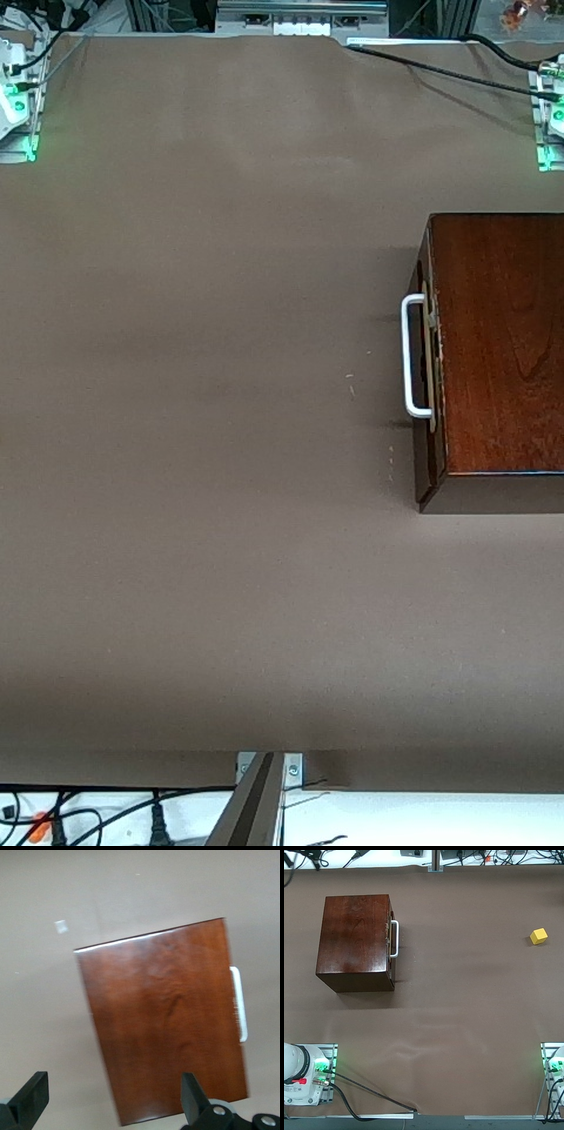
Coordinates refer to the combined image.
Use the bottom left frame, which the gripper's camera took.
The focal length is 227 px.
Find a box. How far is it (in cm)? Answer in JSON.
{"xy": [166, 1019], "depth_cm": 39.9}
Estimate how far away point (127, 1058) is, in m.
0.407
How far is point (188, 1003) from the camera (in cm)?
39.6
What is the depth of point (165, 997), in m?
0.393
